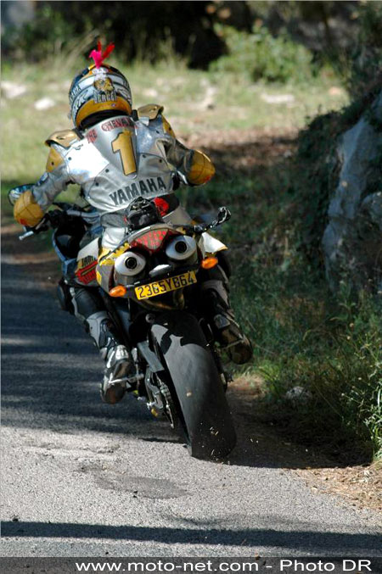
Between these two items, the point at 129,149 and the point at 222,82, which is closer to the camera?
the point at 129,149

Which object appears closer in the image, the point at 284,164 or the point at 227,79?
the point at 284,164

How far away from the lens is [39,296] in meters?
18.1

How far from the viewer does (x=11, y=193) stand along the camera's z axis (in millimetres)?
12227

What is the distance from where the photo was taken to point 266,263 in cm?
1706

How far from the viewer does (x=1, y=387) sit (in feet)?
43.3

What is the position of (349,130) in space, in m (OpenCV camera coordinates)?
(1.24, -1.23, 15.54)

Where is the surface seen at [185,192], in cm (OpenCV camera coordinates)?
(-6, -104, 2186)

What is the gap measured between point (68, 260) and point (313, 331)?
239cm

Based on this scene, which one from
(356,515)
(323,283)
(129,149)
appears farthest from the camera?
(323,283)

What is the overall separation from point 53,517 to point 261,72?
99.5 feet

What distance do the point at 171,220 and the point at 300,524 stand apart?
8.80 feet

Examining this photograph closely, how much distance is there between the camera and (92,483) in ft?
32.7

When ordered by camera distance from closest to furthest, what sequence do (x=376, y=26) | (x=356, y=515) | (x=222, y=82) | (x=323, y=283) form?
(x=356, y=515)
(x=323, y=283)
(x=376, y=26)
(x=222, y=82)

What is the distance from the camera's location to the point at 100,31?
159 ft

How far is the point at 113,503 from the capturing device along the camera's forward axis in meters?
9.48

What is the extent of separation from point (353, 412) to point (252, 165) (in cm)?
1295

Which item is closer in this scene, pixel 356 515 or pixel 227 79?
pixel 356 515

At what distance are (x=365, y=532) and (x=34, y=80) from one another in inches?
1262

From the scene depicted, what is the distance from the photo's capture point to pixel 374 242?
13.9m

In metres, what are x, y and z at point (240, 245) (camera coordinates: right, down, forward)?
(0.46, -0.39, 18.41)

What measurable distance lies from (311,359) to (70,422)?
187 cm

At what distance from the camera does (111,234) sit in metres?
11.1
